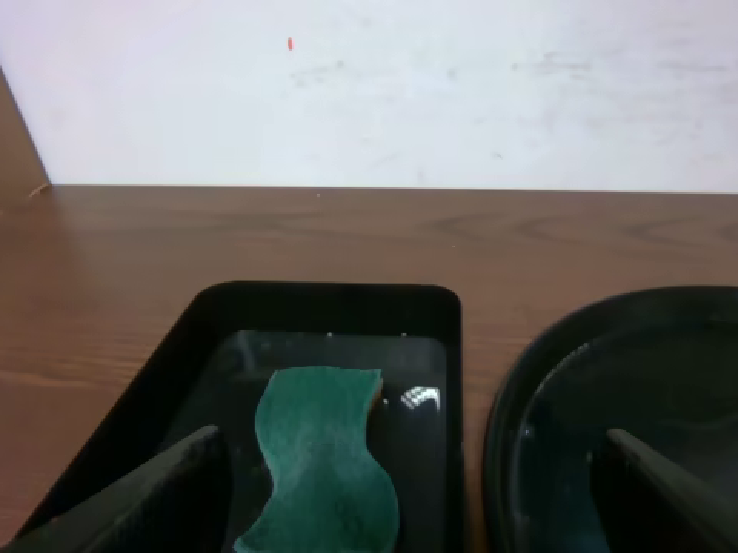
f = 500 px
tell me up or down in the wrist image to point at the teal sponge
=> As shown by the wrist cam, the gripper reaches the teal sponge in aim by moving down.
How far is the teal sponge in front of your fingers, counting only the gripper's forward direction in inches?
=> Projected onto the approach axis, the distance from the fingertips to the teal sponge comes to 3.3 inches.
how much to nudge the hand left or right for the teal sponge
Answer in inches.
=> Seen from the wrist camera, the teal sponge is offset from the fingertips by 1.4 inches to the left.
